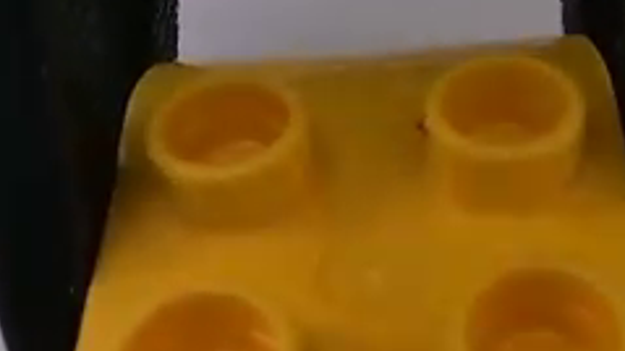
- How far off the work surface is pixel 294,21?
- It's 0.0 inches up.
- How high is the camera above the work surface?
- The camera is at 4.2 inches.
